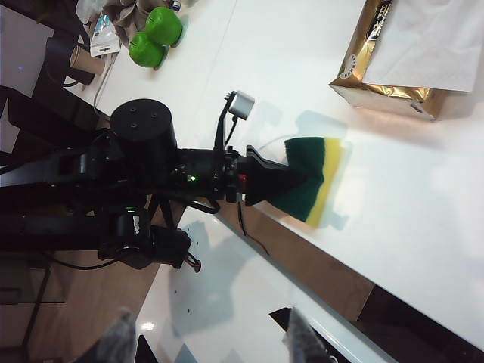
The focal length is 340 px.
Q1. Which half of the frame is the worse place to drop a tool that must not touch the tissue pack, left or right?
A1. right

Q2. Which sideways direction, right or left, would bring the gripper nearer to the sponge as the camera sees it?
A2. right

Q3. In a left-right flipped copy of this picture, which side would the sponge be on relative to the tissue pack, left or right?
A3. right

